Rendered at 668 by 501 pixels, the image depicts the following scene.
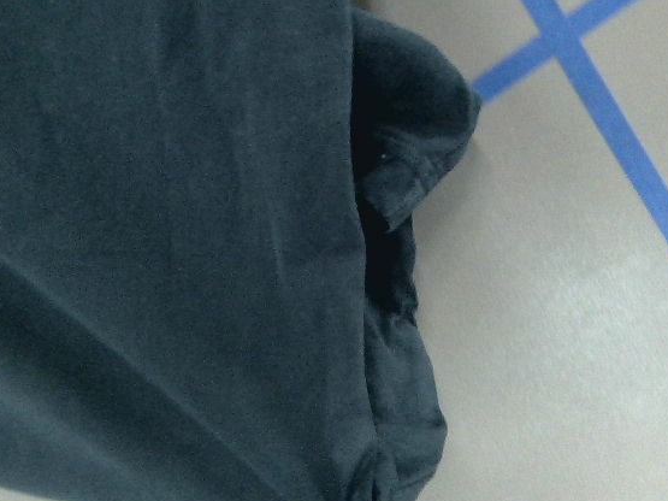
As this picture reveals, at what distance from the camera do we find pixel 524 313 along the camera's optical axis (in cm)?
22.3

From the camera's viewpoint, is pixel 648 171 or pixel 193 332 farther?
pixel 648 171

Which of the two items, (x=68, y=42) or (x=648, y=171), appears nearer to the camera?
(x=68, y=42)

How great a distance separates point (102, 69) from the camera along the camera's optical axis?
0.618 ft

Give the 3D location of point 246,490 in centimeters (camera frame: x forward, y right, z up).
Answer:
(17.7, -2.8, -7.6)

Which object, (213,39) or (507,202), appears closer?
(213,39)

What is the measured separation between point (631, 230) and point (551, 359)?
5.9 cm

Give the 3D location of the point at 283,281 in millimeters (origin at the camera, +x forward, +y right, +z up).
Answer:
(183, -17, -10)

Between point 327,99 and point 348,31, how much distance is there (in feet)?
0.071

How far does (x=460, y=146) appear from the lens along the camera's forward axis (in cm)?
19.1

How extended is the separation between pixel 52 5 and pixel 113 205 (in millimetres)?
71

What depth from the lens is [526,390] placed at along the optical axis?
22.9cm

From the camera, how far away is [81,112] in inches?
7.48

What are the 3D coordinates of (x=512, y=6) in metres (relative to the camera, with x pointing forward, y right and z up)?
(0.200, 0.064, 0.087)

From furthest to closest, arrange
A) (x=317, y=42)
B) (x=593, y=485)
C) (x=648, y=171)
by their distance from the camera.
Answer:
(x=593, y=485) > (x=648, y=171) > (x=317, y=42)

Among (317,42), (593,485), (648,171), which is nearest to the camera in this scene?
(317,42)

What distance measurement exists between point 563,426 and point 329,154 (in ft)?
0.496

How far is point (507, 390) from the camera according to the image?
229mm

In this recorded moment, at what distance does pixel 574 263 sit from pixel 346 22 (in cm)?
12.6

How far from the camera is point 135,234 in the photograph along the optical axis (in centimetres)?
18.9

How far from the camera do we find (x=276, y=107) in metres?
0.179

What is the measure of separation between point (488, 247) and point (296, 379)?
0.300 feet

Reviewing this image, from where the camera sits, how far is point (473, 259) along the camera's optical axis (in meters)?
0.218
